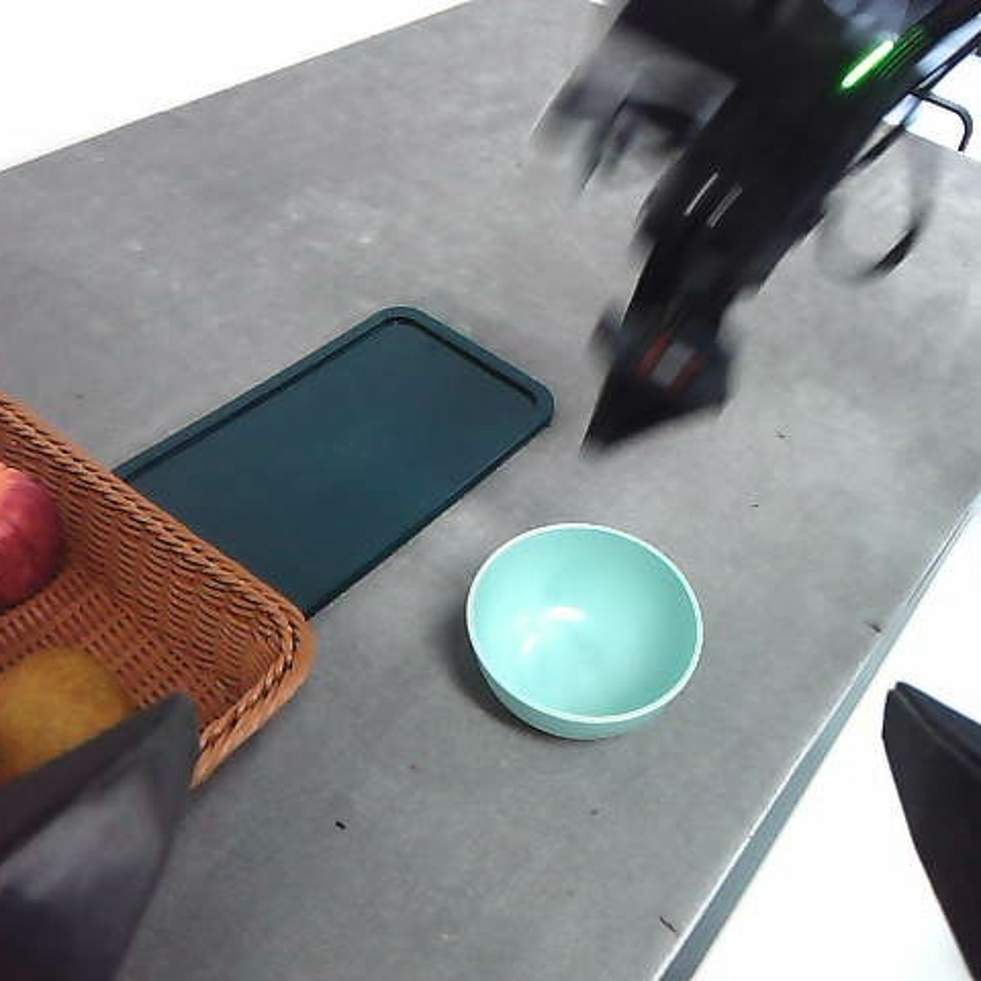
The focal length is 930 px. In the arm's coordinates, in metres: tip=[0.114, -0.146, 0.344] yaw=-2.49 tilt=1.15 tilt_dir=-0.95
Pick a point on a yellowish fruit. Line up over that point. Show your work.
Yellowish fruit: at (52, 706)
Spot straight below the gripper: below the picture
Error right in the picture ≈ -0.204 m
Error up in the picture ≈ 0.158 m
Picture right, in the arm's axes = (cos(yaw), sin(yaw)) = (cos(-2.49), sin(-2.49)) = (-0.795, -0.606)
Picture up, in the arm's axes = (-sin(yaw), cos(yaw)) = (0.606, -0.795)
Move = error right × picture right + error up × picture up = -0.204 × (-0.795, -0.606) + 0.158 × (0.606, -0.795) = (0.258, -0.002) m
Goal = tip + move = (0.114, -0.146) + (0.258, -0.002) = (0.372, -0.148) m
Distance to move = √(0.258² + (-0.002)²) = 0.258 m
Lined up to begin with (within 0.02 m)? 0.258 ≥ 0.02, so no
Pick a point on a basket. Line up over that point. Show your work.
Basket: at (184, 616)
Spot straight below the gripper: below the picture
Error right in the picture ≈ -0.171 m
Error up in the picture ≈ 0.227 m
Picture right, in the arm's axes = (cos(yaw), sin(yaw)) = (cos(-2.49), sin(-2.49)) = (-0.795, -0.606)
Picture up, in the arm's axes = (-sin(yaw), cos(yaw)) = (0.606, -0.795)
Move = error right × picture right + error up × picture up = -0.171 × (-0.795, -0.606) + 0.227 × (0.606, -0.795) = (0.274, -0.077) m
Goal = tip + move = (0.114, -0.146) + (0.274, -0.077) = (0.388, -0.223) m
Distance to move = √(0.274² + (-0.077)²) = 0.285 m
Lined up to begin with (within 0.02 m)? 0.285 ≥ 0.02, so no
